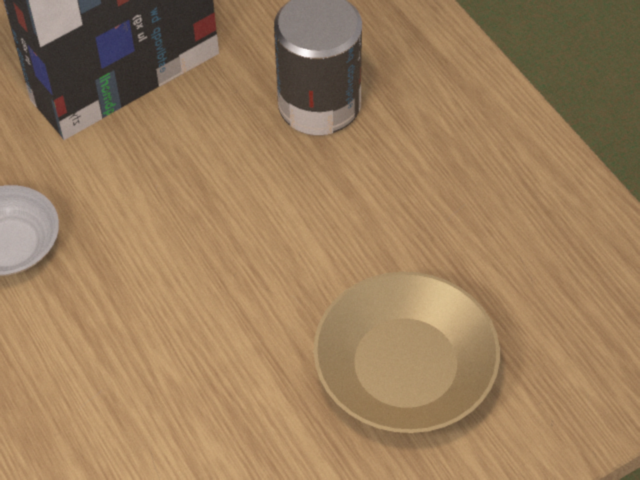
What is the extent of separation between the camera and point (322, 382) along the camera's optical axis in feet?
3.65

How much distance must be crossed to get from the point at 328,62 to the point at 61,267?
27.9 centimetres

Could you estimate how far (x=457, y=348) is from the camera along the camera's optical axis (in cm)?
114.9

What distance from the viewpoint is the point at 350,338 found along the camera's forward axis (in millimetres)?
1152

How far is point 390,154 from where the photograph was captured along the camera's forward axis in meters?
1.27

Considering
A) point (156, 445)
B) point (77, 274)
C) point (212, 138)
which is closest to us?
point (156, 445)

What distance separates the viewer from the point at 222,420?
3.678 feet

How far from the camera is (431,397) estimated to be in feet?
3.69

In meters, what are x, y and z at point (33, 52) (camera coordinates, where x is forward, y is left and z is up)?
(1.208, 0.239, 0.156)

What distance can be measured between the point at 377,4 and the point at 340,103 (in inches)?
6.53

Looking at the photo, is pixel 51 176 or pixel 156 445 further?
pixel 51 176

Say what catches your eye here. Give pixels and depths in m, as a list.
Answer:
- can (318, 64): 1.198 m

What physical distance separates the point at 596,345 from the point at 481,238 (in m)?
0.14

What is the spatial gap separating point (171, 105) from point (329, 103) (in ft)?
0.51

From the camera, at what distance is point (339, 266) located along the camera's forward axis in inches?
47.29

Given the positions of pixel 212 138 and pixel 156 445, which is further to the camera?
pixel 212 138

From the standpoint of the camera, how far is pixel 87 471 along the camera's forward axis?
109.8 cm

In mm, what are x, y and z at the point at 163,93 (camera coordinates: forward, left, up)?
(1310, 142, 132)
